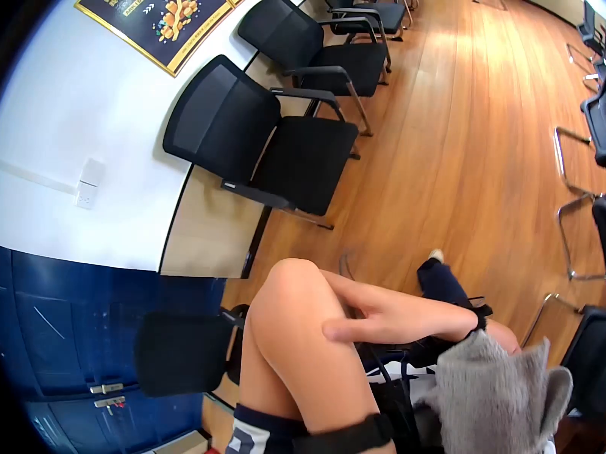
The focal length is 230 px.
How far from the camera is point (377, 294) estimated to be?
0.192 m

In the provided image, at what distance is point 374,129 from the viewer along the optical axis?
1439 mm

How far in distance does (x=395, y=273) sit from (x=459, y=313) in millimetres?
1123

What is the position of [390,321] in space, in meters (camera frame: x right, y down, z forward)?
(0.070, 0.077, 0.170)

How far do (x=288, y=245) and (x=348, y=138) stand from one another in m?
0.773

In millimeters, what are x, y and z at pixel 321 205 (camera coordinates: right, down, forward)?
(84, -97, 1049)

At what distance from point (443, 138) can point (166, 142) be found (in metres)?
1.525

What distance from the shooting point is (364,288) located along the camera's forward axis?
0.202 m

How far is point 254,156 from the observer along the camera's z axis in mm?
1191

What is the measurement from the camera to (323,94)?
0.935 meters

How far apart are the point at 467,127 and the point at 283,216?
4.524ft

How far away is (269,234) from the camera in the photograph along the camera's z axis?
1577 millimetres

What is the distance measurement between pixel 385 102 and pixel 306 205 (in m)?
1.026

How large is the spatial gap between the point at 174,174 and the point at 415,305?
1.071 m

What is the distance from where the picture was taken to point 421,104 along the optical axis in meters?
1.301

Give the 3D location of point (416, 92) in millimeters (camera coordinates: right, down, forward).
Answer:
(770, -969, 1311)

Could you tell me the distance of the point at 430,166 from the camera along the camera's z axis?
4.037ft

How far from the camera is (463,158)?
1.139m
